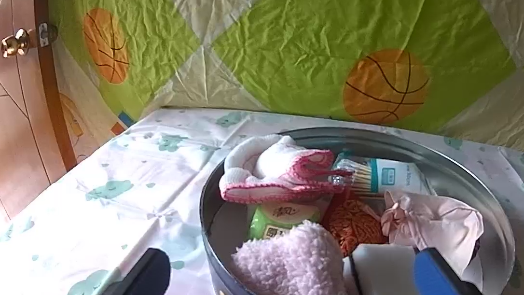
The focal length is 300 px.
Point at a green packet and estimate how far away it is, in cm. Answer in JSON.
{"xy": [280, 218], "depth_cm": 22.5}
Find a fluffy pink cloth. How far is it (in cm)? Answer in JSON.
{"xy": [295, 276], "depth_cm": 15.9}
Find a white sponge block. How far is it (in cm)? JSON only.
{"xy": [386, 286], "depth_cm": 17.2}
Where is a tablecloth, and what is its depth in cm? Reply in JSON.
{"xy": [131, 184], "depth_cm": 33.9}
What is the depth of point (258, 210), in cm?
23.2
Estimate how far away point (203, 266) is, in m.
0.24
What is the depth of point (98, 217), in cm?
27.9
